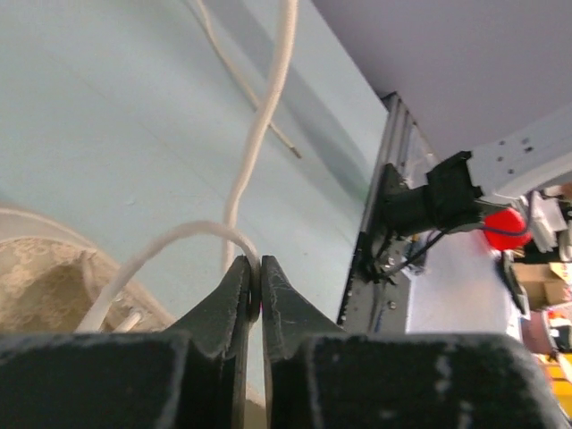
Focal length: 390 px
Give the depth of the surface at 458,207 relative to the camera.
Around 46.7 cm.

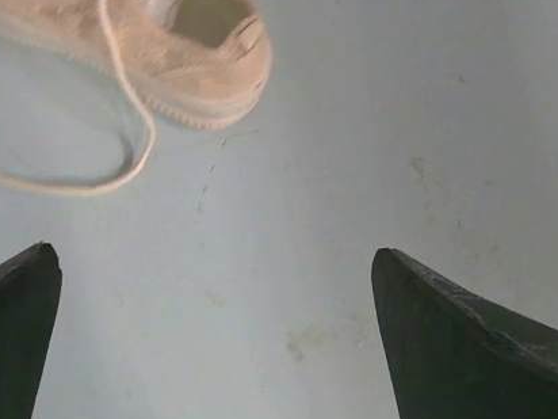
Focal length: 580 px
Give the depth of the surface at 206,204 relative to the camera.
Around 38.5 cm.

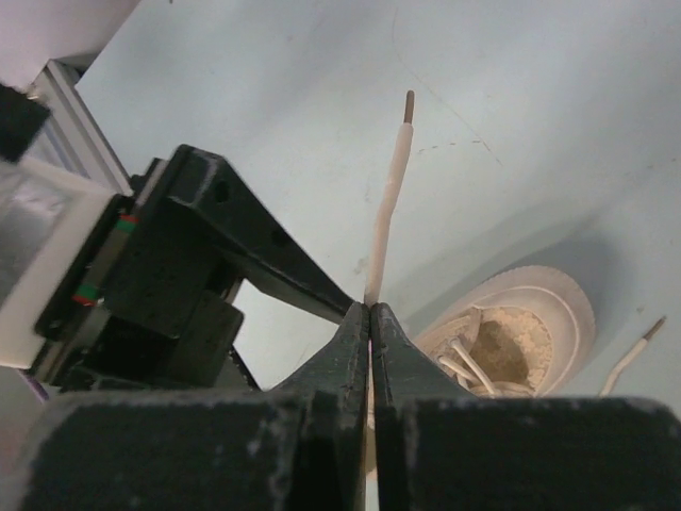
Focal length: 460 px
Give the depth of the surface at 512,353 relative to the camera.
Around 33.0 cm.

